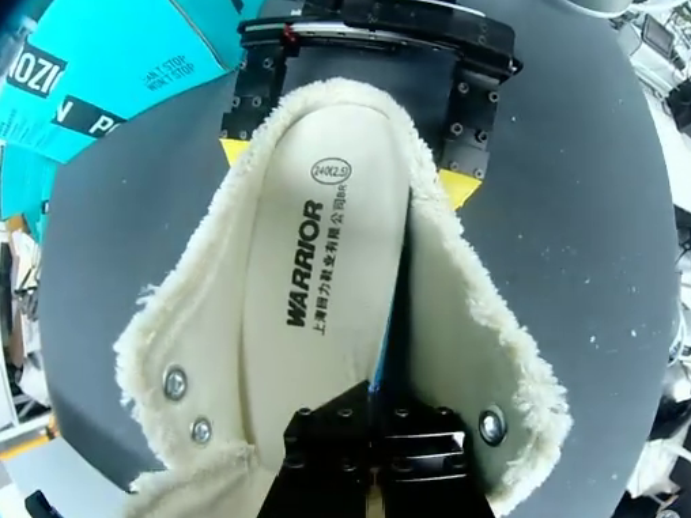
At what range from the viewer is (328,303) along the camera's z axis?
10.7 cm

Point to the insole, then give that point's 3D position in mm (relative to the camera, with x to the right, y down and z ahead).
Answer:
[317, 286], at (-10, 10, 108)

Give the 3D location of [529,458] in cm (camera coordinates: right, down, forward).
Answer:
(3.6, 4.0, 3.8)

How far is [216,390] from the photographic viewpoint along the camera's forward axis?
0.273 feet

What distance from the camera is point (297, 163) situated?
0.110 metres

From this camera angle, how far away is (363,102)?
10.3 centimetres

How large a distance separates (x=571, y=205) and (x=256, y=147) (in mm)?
168

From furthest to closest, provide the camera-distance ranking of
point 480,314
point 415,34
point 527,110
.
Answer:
point 527,110
point 415,34
point 480,314

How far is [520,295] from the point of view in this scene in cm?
12.9

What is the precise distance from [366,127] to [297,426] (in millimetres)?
106

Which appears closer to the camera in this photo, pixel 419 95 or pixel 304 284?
pixel 304 284

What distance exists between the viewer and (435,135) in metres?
0.142

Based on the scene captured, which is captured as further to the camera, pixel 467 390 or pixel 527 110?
pixel 527 110

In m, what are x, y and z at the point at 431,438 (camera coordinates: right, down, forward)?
(0.022, 0.047, 0.063)

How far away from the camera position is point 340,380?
10.5 cm

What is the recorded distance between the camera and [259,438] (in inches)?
4.05

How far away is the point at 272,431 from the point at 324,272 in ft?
0.233
